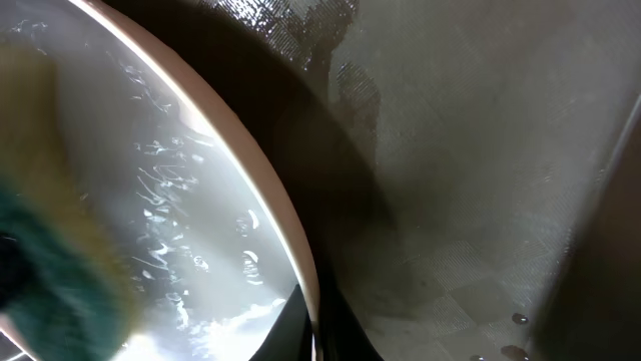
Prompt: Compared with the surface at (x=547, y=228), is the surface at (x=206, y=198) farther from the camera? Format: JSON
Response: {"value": true}

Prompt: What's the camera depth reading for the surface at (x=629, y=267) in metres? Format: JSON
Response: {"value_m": 0.066}

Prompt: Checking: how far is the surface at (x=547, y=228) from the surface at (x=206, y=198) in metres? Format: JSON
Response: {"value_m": 0.087}

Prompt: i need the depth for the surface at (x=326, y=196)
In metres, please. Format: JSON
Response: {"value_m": 0.085}

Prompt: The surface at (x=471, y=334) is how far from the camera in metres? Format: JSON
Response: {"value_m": 0.087}

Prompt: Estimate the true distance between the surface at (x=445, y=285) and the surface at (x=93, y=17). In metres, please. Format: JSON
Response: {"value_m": 0.107}

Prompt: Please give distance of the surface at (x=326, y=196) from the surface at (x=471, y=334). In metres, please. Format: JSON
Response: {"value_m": 0.054}

